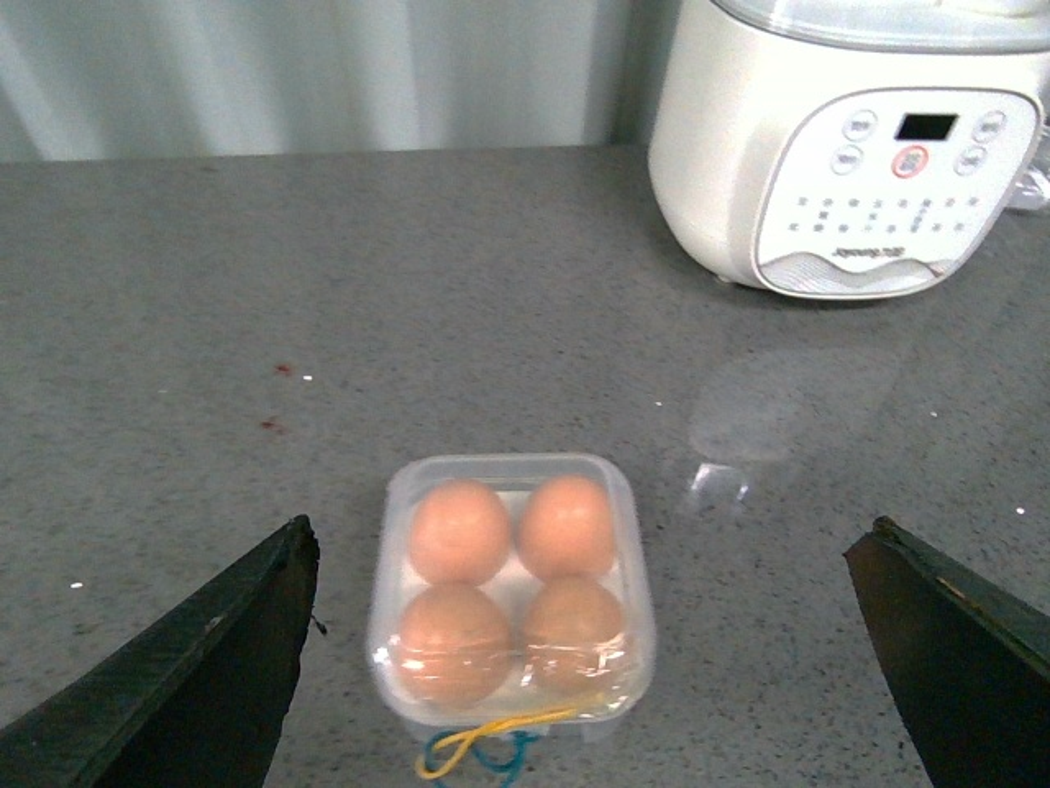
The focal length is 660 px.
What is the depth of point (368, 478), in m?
0.327
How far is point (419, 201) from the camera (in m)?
0.530
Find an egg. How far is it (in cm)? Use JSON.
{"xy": [461, 524], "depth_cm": 24.4}
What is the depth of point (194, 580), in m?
0.285
